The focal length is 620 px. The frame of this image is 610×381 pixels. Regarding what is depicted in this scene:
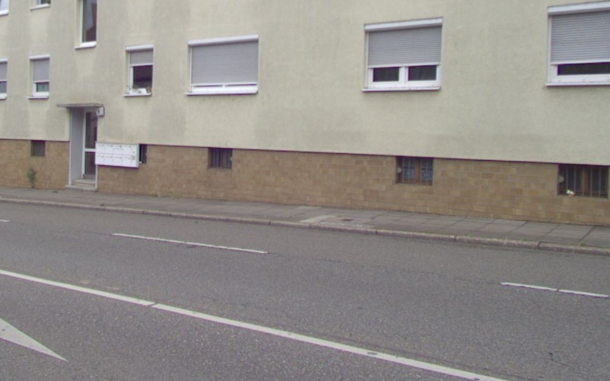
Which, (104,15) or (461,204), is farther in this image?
(104,15)

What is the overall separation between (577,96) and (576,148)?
89cm

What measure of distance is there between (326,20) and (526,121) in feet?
15.0

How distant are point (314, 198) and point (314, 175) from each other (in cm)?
51

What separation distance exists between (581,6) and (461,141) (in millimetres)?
3018

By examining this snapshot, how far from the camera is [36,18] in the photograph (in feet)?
61.3

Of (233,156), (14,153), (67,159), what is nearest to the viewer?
(233,156)

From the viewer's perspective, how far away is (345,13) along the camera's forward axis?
532 inches

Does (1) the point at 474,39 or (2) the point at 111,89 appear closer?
(1) the point at 474,39

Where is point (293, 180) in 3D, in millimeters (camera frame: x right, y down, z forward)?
(-299, -218, 14459)

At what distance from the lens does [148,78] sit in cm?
1788

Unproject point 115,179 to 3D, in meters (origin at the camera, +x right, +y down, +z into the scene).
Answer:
(-5.48, -0.27, 17.30)

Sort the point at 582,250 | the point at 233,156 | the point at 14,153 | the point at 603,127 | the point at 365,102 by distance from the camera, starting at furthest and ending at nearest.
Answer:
the point at 14,153 → the point at 233,156 → the point at 365,102 → the point at 603,127 → the point at 582,250

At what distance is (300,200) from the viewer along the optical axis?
47.2 feet

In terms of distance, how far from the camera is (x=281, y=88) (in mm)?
14380

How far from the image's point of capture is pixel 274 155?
48.2ft

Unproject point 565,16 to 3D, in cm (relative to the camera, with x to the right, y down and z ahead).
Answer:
(455, -303, 1173)

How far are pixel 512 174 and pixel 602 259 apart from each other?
3159mm

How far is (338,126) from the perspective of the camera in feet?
45.2

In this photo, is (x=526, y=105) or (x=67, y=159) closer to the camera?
(x=526, y=105)

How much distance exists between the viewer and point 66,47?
1800 centimetres

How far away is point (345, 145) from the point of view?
13.7 metres

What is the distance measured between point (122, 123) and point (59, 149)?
292 centimetres
